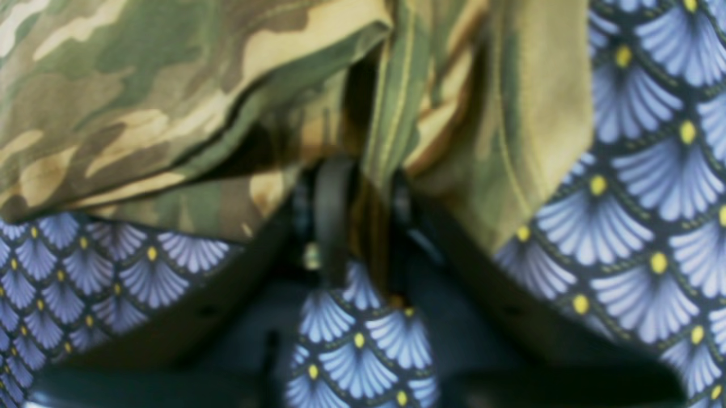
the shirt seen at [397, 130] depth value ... 9.9 cm
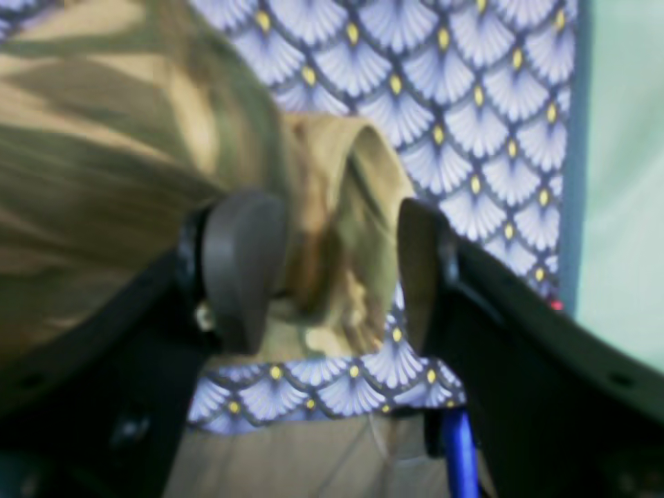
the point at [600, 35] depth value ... 18.6 cm
